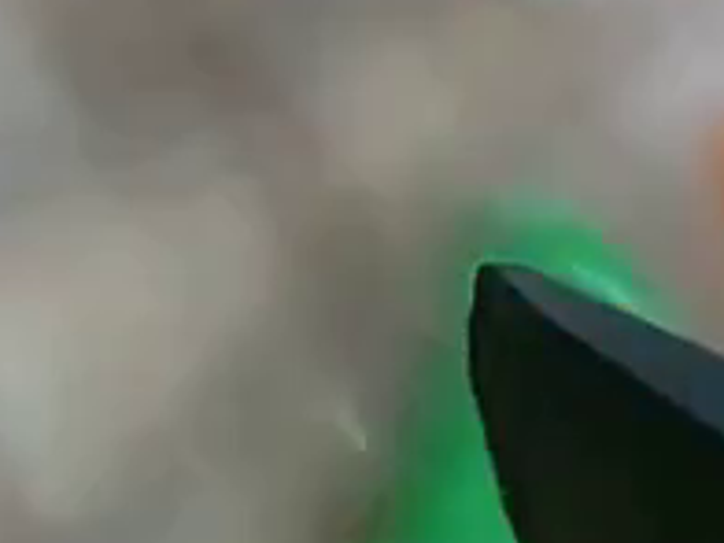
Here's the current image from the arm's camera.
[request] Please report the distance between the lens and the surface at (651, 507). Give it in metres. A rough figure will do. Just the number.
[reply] 0.09
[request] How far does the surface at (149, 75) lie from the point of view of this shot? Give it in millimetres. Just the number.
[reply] 300
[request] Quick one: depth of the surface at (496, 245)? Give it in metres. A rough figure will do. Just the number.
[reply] 0.30
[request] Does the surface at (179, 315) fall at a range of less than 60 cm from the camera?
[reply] Yes
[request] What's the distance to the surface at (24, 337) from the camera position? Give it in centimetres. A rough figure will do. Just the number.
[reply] 29
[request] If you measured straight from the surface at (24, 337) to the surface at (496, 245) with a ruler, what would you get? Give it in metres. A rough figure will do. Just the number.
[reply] 0.12
